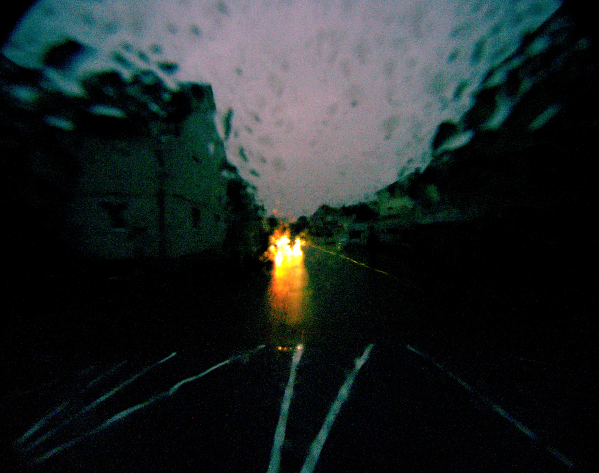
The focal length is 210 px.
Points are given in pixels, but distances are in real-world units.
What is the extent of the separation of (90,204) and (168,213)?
3.11 m

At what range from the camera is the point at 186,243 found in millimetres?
10089

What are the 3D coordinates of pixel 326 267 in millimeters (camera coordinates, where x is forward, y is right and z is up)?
(11297, 1375, -1544)

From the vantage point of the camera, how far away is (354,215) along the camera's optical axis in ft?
155

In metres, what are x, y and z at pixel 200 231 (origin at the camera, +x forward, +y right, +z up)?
(11.82, -5.63, 0.40)

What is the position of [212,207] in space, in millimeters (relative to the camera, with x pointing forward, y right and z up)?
(13711, -5715, 2019)

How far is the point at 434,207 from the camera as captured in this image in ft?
45.3

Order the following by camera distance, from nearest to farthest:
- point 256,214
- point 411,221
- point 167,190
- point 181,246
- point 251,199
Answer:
1. point 167,190
2. point 181,246
3. point 411,221
4. point 251,199
5. point 256,214

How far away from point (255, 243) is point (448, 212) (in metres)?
11.1

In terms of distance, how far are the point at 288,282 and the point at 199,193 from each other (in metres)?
7.61

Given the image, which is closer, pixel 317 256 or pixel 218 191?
pixel 218 191

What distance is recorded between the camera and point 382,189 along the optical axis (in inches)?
1572

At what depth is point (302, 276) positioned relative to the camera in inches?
353

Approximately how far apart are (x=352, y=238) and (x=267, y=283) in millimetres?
14010

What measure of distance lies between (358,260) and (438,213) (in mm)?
5771

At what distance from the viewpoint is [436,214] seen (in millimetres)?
13347

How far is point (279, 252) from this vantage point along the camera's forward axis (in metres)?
23.0

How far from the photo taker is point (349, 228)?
1995 cm

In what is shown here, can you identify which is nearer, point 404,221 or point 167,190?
point 167,190

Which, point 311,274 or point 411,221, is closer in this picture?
point 311,274

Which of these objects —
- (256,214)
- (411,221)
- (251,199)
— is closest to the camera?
(411,221)

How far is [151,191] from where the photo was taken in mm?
8888

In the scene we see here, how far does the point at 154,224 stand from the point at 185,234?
4.50 ft
